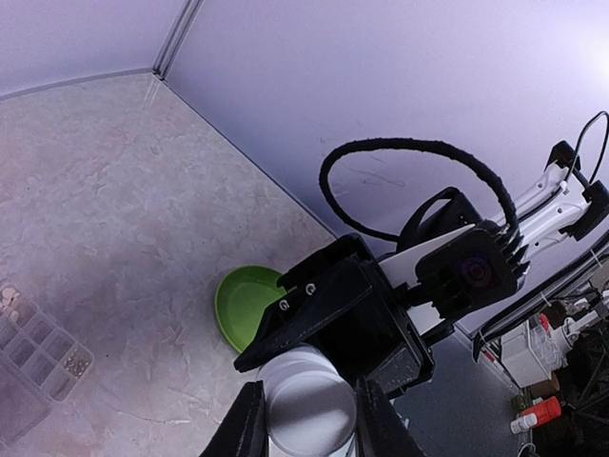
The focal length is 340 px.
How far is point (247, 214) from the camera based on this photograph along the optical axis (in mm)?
558

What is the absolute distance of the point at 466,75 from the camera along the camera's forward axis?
20.24 inches

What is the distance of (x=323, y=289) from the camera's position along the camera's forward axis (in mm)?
154

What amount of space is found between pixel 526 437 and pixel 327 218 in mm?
737

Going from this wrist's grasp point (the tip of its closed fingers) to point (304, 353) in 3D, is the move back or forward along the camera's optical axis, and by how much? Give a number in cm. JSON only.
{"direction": "forward", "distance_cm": 2.1}

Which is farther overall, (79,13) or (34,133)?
(79,13)

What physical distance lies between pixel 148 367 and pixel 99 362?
54mm

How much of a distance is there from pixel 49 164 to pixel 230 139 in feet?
1.465

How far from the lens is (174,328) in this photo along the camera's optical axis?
0.355 metres

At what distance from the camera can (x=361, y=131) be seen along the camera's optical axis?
63.9cm

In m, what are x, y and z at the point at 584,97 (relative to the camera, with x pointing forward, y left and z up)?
(0.431, -0.509, 0.240)

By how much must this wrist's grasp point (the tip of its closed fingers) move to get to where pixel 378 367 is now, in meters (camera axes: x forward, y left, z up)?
(0.050, -0.032, -0.014)

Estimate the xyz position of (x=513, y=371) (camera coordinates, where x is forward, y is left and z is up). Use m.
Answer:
(0.707, -0.542, -0.372)

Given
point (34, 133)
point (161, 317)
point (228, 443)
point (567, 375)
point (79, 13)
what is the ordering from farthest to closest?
1. point (567, 375)
2. point (79, 13)
3. point (34, 133)
4. point (161, 317)
5. point (228, 443)

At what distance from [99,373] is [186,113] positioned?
538 millimetres

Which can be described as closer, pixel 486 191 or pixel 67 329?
pixel 67 329

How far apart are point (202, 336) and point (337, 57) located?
54.1cm

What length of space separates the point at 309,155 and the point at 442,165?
0.903 ft

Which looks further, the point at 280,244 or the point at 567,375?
the point at 567,375

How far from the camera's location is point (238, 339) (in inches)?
15.26

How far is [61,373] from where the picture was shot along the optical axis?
243 mm

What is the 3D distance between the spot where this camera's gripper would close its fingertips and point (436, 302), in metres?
0.087

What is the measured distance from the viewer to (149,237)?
1.352 feet

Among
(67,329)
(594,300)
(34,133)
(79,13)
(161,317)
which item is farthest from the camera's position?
(594,300)

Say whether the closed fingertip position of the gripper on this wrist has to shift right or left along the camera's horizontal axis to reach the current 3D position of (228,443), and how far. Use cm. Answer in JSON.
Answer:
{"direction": "left", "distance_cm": 1.8}

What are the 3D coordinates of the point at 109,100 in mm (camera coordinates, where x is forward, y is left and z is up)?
(529, 369, 242)

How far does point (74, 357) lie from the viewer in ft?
0.860
